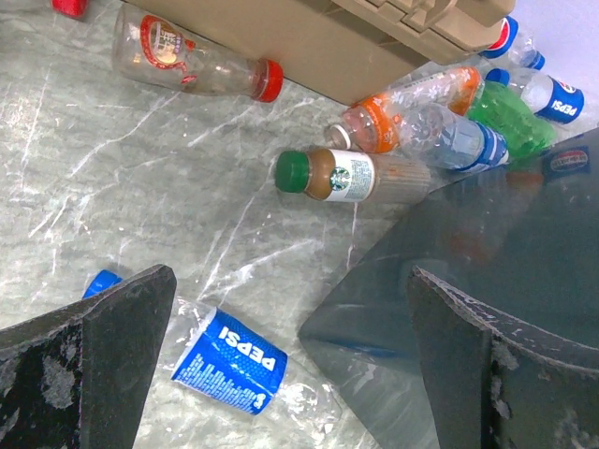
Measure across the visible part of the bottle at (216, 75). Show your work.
Physical size ≈ 15.1 cm
Edge pixels: (115, 35), (274, 99)
Size in the image = √((274 - 115)² + (99 - 35)²) = 171 px
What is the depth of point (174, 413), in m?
0.34
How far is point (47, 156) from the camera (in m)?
0.32
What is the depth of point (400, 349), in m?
0.26
